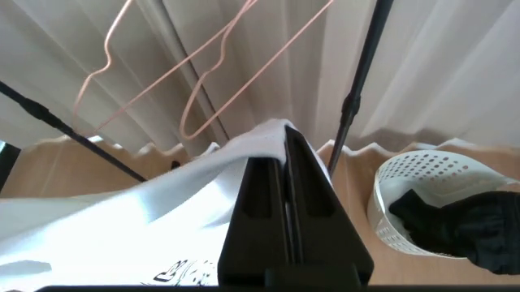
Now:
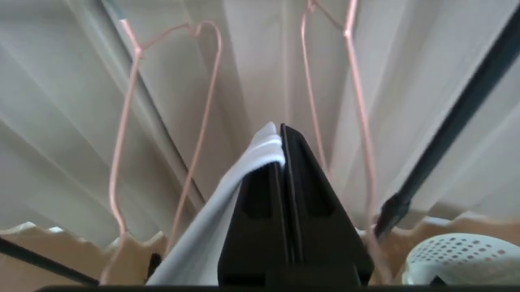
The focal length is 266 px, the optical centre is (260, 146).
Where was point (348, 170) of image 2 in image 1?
[341, 90]
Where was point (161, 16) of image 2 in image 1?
out of view
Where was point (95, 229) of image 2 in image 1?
[124, 137]
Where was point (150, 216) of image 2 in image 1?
[170, 125]
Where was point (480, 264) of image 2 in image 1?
[448, 179]
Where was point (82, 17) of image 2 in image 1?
out of view
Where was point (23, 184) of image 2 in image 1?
[65, 91]
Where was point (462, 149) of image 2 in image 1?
[445, 73]
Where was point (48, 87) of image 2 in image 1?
out of view
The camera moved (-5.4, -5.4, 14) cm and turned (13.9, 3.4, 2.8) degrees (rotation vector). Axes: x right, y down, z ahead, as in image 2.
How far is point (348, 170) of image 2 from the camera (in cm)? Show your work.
Same point in image 1: (341, 90)
Lens distortion: small
Corrected for the turn = (341, 90) rotated by (-13.9, -3.4, -2.8) degrees = (321, 152)
Disparity in x = 321 - 348 = -27 px
Pixels from centre = 321 - 260 = 61 px
Depth = (focal length * move right - pixels from centre * move ahead) / disparity = (266 * (-5.4) - 61 * 14) / (-27) = (-1436.4 - 854) / (-27) = -2290.4 / (-27) = 84.8 cm
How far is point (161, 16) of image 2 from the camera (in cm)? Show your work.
Same point in image 1: out of view, so can't triangulate
Depth by eye ~ 44.5 cm
